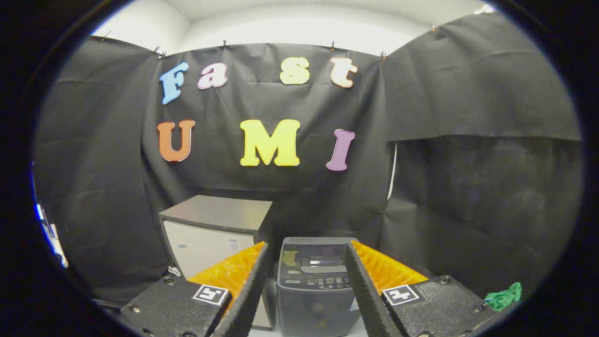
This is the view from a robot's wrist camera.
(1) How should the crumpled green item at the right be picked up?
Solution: It should be pinched gently by a loose fold and lifted slowly, as it appears soft and flexible.
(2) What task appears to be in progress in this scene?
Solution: No definite task is evident, although the open gripper is facing a dark appliance with a control panel, perhaps in preparation for operating it.
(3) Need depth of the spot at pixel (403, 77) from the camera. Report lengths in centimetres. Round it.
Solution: 84
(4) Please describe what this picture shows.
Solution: A wide-angle view shows a gripper with two orange fingers in front of a dark appliance and a pale cabinet, with colourful letters hung on black curtains behind them.
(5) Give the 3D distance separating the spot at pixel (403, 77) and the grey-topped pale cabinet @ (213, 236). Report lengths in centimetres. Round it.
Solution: 125
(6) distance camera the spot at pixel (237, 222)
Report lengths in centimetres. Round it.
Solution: 54
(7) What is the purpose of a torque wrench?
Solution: A torque wrench is used to tighten a fastener to a specified torque.
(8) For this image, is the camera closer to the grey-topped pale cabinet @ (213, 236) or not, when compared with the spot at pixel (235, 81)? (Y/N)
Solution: Y.
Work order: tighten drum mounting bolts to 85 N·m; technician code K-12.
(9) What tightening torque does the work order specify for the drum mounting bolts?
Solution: 85 N·m
